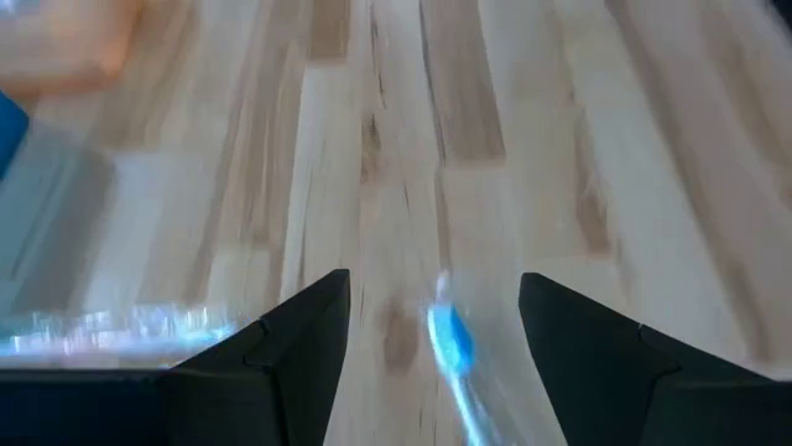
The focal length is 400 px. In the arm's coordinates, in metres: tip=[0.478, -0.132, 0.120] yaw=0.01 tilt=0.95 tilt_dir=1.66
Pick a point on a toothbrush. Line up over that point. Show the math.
Toothbrush: pixel (449, 335)
Where the gripper would land: (442, 380)
Gap right in the picture ≈ 0.004 m
Gap up in the picture ≈ 0.021 m
Picture right, in the arm's axes = (cos(yaw), sin(yaw)) = (cos(0.01), sin(0.01)) = (1.000, 0.010)
Picture up, in the arm's axes = (-sin(yaw), cos(yaw)) = (-0.010, 1.000)
Move = gap right × picture right + gap up × picture up = 0.004 × (1.000, 0.010) + 0.021 × (-0.010, 1.000) = (0.004, 0.021) m
New position = tip + move = (0.478, -0.132) + (0.004, 0.021) = (0.482, -0.111) m
Length of the move = √(0.004² + 0.021²) = 0.021 m
Lined up before the move (within 0.02 m)? 0.021 ≥ 0.02, so no
